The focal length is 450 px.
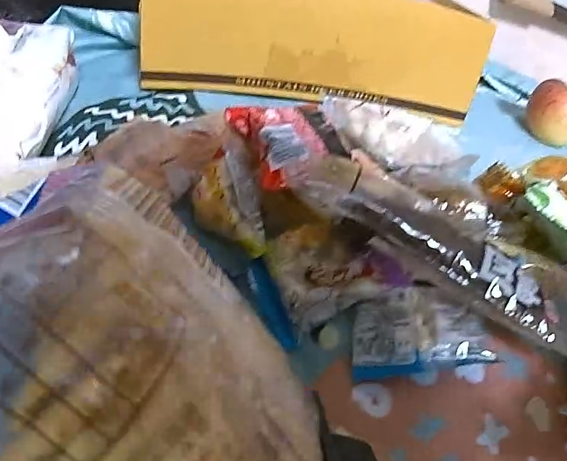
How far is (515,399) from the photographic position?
0.19 meters

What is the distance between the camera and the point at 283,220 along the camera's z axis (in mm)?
231

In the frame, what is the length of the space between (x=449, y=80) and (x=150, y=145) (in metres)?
0.32

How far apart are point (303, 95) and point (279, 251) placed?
0.24 metres

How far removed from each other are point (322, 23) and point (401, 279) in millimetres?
259

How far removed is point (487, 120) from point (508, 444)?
0.40 metres

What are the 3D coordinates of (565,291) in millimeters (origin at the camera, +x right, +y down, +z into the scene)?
(172, 31, 229)

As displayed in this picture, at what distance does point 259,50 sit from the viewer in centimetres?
37.4

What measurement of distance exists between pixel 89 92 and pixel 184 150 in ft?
0.82

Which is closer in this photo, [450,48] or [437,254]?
[437,254]

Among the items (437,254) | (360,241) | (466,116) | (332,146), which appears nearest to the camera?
(437,254)

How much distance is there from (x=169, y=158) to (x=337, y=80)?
24.1 centimetres

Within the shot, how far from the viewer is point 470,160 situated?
281 millimetres

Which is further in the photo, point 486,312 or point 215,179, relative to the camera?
point 215,179

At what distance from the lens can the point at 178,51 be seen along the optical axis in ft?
1.21

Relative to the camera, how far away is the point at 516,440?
171mm

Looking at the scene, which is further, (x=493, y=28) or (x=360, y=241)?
(x=493, y=28)

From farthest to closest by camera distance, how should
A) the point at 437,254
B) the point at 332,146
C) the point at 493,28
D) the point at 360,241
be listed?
the point at 493,28
the point at 332,146
the point at 360,241
the point at 437,254

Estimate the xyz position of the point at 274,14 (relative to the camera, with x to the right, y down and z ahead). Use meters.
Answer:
(-0.005, -0.187, 0.352)

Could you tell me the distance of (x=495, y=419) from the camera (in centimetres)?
17.9

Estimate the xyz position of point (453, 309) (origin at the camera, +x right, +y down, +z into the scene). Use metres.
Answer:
(0.084, 0.036, 0.205)

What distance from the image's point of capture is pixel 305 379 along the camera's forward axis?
0.18 metres

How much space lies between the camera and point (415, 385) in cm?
19.0
